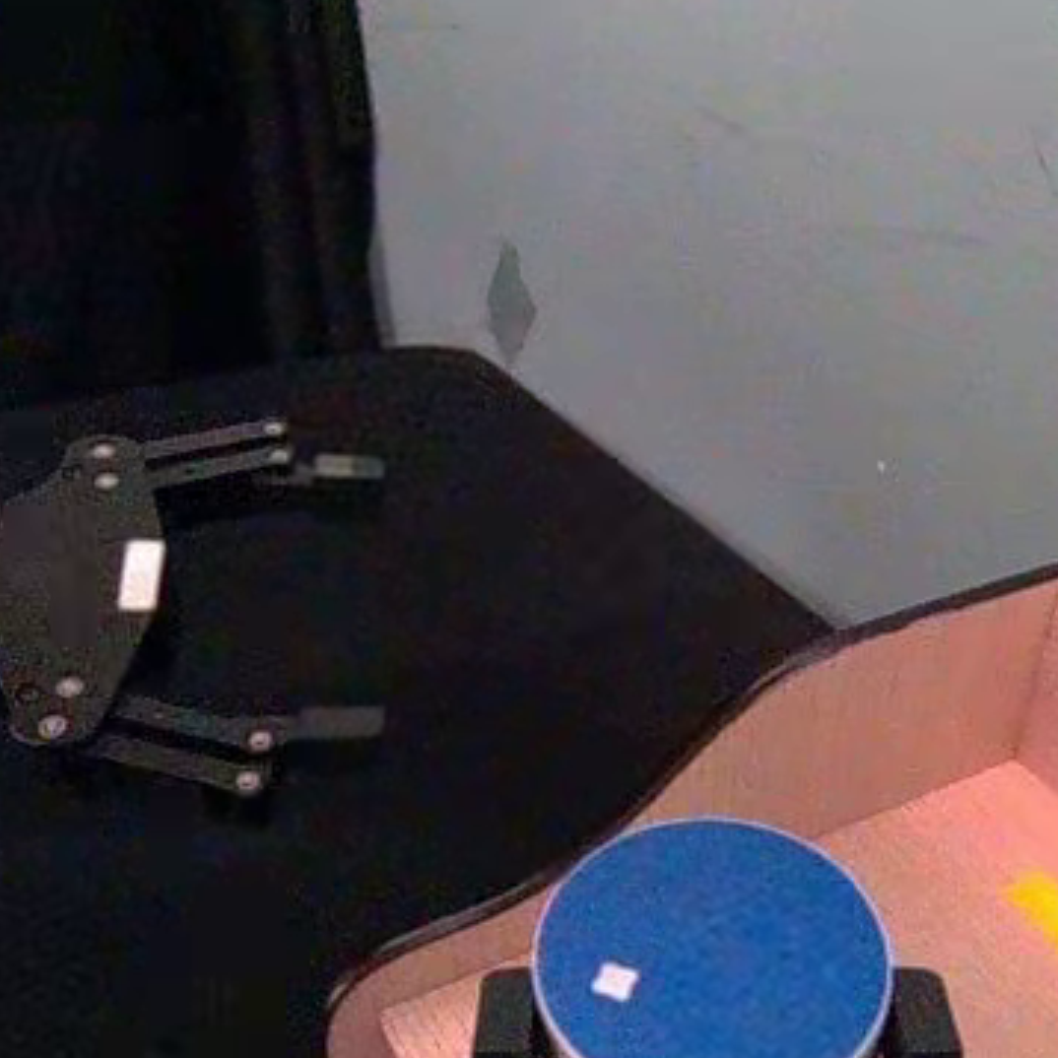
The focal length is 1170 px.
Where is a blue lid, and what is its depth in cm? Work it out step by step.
Location: (707, 950)
Edge pixels: (533, 963), (888, 963)
Size in the image = 888 - 533 = 355 px
Actual size ~ 4.6 cm
Depth = focal length * actual size / size in the image = 1170 * 4.6 / 355 = 15.2 cm
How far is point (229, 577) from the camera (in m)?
0.53
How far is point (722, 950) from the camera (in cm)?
15.2
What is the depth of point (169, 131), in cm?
77.6
